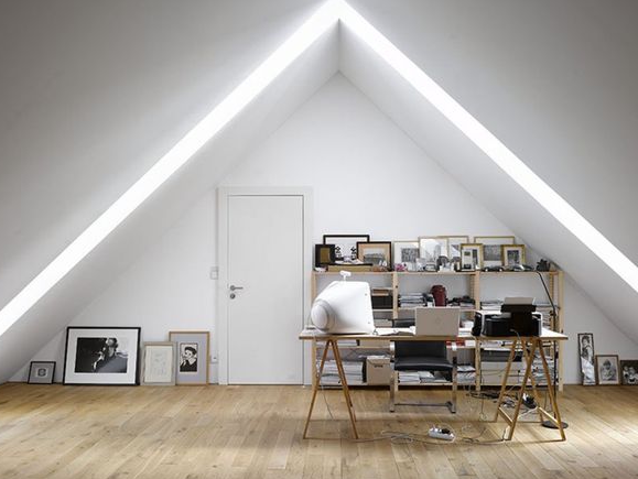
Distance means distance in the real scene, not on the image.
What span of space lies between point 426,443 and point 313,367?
2175mm

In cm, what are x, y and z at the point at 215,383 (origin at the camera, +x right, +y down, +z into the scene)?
(-107, 149, 713)

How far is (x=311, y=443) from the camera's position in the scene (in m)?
4.96

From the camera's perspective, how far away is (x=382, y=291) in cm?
689

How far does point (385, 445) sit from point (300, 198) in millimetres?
3021

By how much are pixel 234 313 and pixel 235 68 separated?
3.35m

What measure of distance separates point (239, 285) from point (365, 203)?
1.57 m

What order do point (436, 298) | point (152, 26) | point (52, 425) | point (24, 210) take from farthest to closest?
point (436, 298) → point (52, 425) → point (24, 210) → point (152, 26)

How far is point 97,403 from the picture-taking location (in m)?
6.28

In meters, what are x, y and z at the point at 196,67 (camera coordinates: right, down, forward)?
(-0.68, -0.95, 3.79)

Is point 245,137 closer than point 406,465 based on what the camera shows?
No

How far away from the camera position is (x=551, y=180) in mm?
4570

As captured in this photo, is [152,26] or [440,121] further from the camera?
[440,121]

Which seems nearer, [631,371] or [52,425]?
[52,425]

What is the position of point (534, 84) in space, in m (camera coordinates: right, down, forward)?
(1.11, -0.80, 3.47)

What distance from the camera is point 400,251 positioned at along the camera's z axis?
708 centimetres

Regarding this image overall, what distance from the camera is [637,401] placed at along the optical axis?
6169mm

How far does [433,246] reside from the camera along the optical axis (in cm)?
707

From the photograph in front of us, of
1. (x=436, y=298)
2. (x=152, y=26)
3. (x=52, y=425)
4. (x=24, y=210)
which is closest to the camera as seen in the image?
(x=152, y=26)

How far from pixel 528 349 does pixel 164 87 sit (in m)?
3.80

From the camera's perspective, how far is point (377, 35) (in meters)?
5.02

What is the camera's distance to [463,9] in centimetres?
331

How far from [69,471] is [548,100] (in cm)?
362
